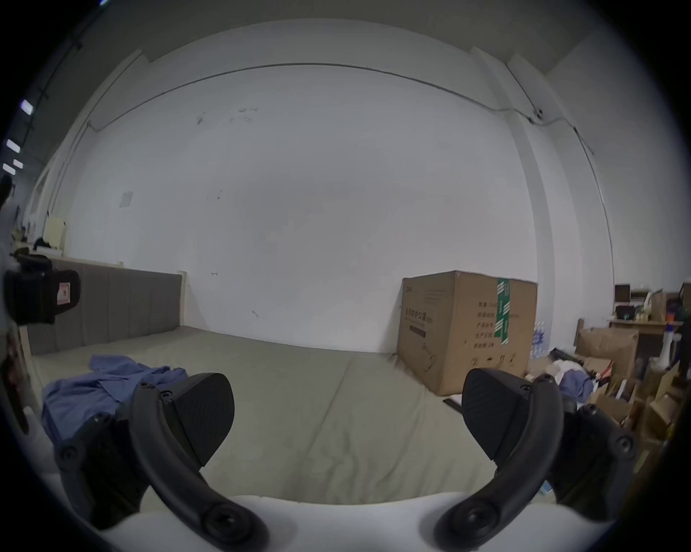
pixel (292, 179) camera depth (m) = 1.29
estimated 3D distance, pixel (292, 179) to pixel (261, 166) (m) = 0.28
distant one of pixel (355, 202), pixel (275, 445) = pixel (355, 202)
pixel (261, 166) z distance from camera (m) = 1.28
